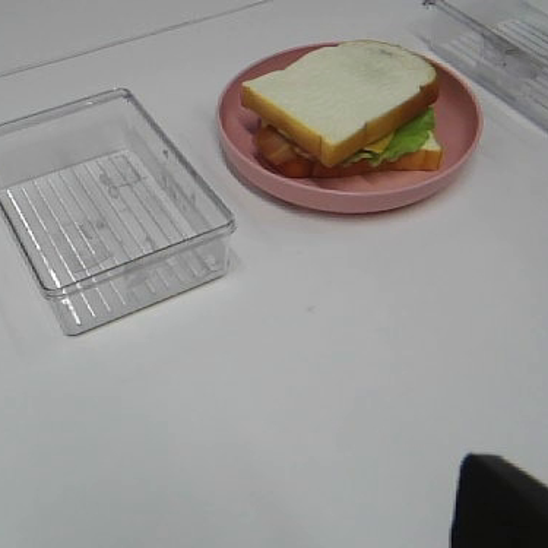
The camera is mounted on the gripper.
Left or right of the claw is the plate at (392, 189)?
Right.
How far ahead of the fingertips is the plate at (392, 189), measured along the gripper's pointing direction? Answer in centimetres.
41.0 cm.
